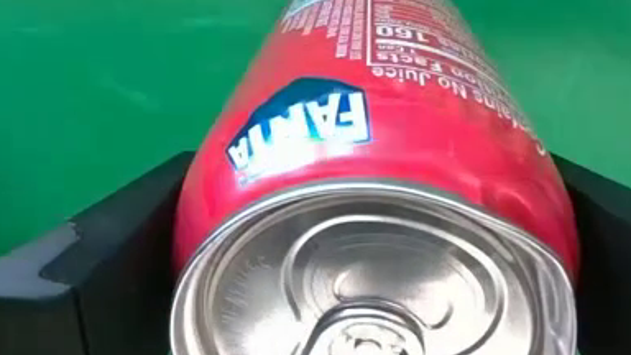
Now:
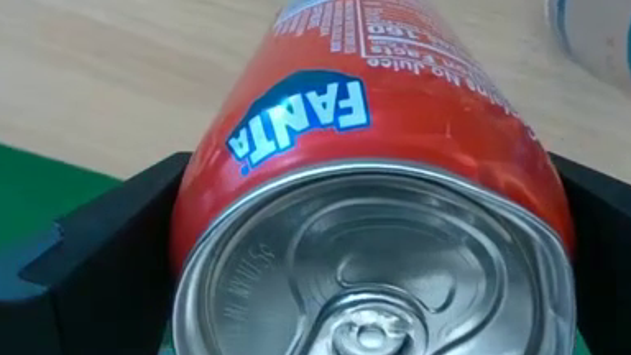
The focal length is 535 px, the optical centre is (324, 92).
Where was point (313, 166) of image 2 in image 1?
moved
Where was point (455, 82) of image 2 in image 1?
moved
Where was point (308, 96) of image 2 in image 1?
moved
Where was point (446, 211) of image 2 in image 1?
moved
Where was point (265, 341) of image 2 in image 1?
moved
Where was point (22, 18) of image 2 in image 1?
out of view
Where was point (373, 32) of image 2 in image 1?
moved
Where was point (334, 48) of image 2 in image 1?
moved
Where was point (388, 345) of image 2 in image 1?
moved
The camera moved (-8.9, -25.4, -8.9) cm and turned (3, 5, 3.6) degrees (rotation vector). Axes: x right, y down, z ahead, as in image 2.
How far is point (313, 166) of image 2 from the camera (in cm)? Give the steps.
Match in image 1: it moved, so can't triangulate
Depth ≈ 6.8 cm
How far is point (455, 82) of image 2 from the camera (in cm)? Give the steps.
Match in image 1: it moved, so can't triangulate
Depth ≈ 8.1 cm
